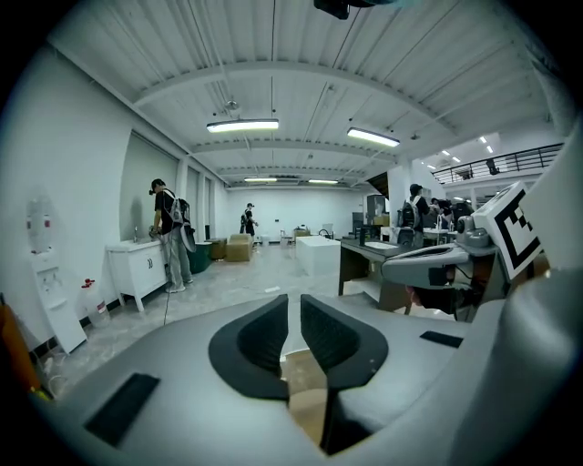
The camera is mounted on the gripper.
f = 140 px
[request] Is the spot at pixel (x=213, y=197) farther from the camera than the spot at pixel (x=213, y=135), or is it the other way around?
(A) the spot at pixel (x=213, y=197)
(B) the spot at pixel (x=213, y=135)
[reply] (A)
[request] Please tell me the depth of the spot at pixel (x=309, y=270) as seen from the camera.
(A) 1.05 m
(B) 2.62 m
(C) 1.66 m
[reply] (B)
[request] What's the depth to the spot at pixel (x=225, y=153)?
(A) 2.19 m
(B) 3.34 m
(C) 1.44 m
(D) 0.95 m
[reply] (B)
